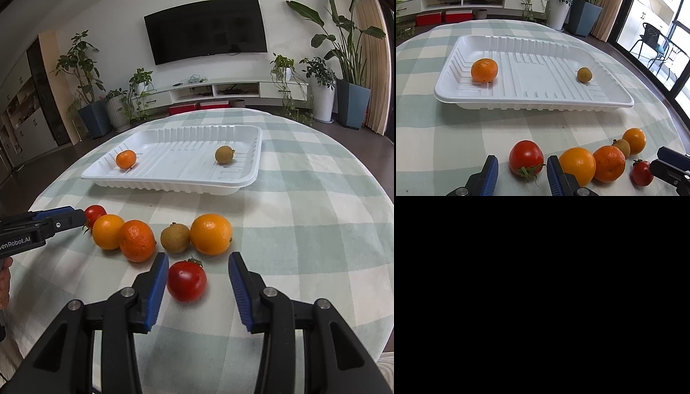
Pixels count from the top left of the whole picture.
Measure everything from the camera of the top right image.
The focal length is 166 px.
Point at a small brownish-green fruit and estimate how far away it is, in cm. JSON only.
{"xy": [584, 75], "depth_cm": 27.9}
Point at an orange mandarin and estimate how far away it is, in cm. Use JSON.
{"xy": [484, 70], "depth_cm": 21.9}
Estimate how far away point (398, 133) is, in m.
0.16
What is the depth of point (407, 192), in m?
0.12
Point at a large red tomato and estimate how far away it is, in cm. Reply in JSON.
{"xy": [526, 157], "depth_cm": 14.4}
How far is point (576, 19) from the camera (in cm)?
195.7
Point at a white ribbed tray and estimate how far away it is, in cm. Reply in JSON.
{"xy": [535, 105], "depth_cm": 19.3}
